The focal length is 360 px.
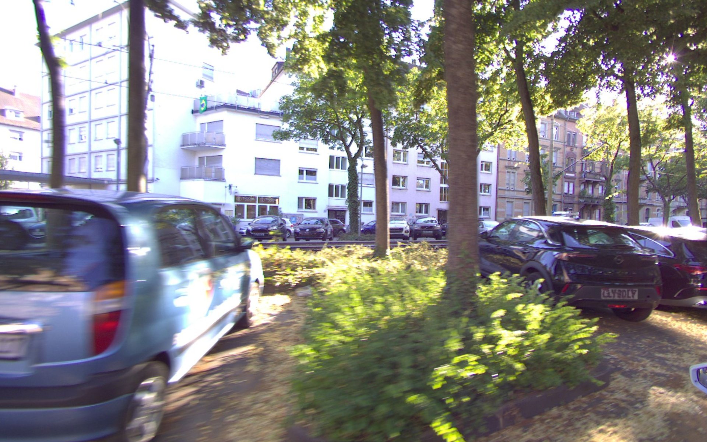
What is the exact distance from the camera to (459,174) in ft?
10.8

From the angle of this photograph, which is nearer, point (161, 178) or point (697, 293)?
point (697, 293)

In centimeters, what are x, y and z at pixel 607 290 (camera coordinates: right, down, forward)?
(351, 89, 505)

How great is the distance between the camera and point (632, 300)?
5119 millimetres

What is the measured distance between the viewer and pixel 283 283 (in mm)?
6389

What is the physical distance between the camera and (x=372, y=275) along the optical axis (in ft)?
15.6

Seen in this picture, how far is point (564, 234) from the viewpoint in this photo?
17.7 feet

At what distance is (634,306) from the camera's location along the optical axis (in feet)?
18.0

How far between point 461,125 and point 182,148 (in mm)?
34266

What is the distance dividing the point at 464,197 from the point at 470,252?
1.66 ft

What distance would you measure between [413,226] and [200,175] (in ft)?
62.0

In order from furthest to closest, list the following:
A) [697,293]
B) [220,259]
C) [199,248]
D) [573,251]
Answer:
[697,293]
[573,251]
[220,259]
[199,248]

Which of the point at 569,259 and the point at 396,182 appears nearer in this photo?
the point at 569,259

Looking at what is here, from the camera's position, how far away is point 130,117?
253 inches

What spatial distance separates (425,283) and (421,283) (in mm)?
64

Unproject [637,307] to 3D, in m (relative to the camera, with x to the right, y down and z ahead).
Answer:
(4.28, 1.22, 5.50)

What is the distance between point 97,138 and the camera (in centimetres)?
3461

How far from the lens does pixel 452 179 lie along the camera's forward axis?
337 cm

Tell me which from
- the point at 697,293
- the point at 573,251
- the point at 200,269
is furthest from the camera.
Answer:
the point at 697,293

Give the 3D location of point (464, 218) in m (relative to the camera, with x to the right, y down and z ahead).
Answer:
(0.99, -0.05, 3.34)

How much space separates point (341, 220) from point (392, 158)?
8963 millimetres

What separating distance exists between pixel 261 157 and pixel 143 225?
3226cm

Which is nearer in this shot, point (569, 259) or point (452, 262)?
point (452, 262)
